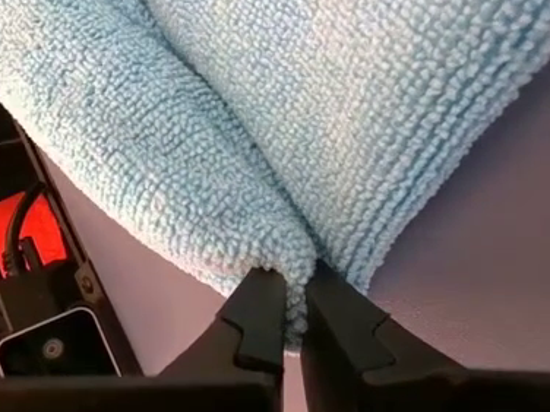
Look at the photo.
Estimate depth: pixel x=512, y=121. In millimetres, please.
78 mm.
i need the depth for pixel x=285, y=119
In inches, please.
4.1 in.
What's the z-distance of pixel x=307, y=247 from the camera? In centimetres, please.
10.1 cm.
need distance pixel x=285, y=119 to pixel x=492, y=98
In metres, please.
0.042 m.
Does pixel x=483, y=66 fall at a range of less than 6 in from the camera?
Yes.
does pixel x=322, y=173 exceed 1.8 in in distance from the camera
Yes.
